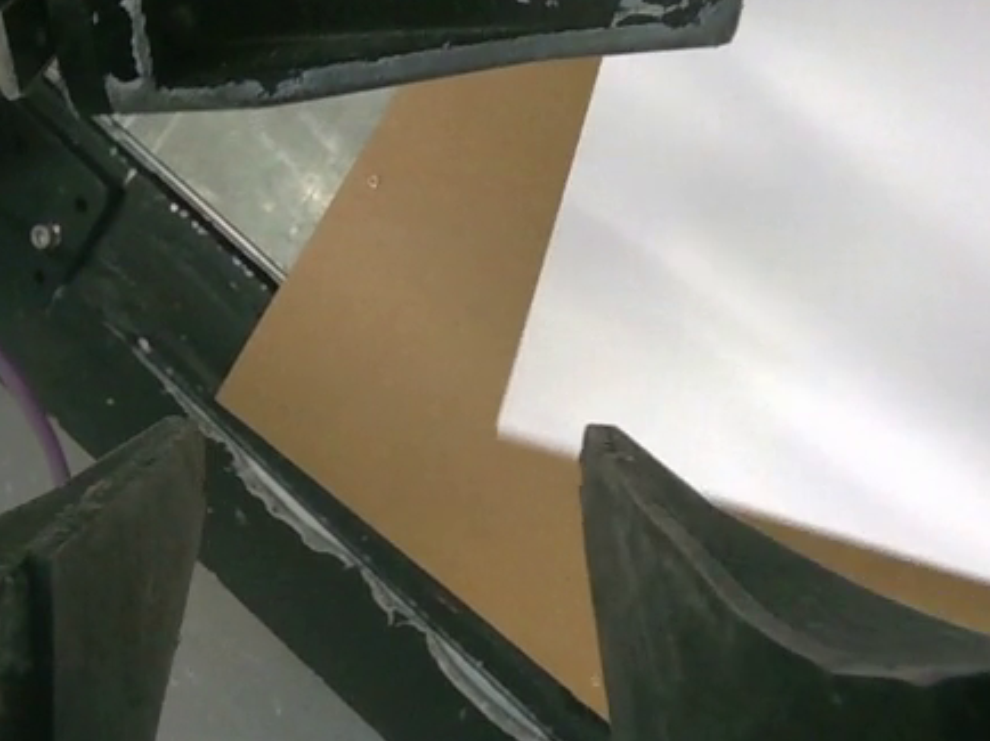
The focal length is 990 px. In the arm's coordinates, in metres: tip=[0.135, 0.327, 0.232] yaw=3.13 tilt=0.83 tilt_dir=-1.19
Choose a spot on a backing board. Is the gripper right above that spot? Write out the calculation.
Backing board: at (420, 324)
Where the gripper would land: (650, 300)
Error right in the image ≈ -0.087 m
Error up in the image ≈ -0.013 m
Image right, in the arm's axes = (cos(yaw), sin(yaw)) = (cos(3.13), sin(3.13)) = (-1.000, 0.012)
Image up, in the arm's axes = (-sin(yaw), cos(yaw)) = (-0.012, -1.000)
Move = error right · image right + error up · image up = -0.087 · (-1.000, 0.012) + (-0.013) · (-0.012, -1.000) = (0.087, 0.012) m
Target = tip + move = (0.135, 0.327) + (0.087, 0.012) = (0.222, 0.339) m
Length of the move = √(0.087² + 0.012²) = 0.088 m
Lined up (within 0.02 m)? 0.088 ≥ 0.02, so no
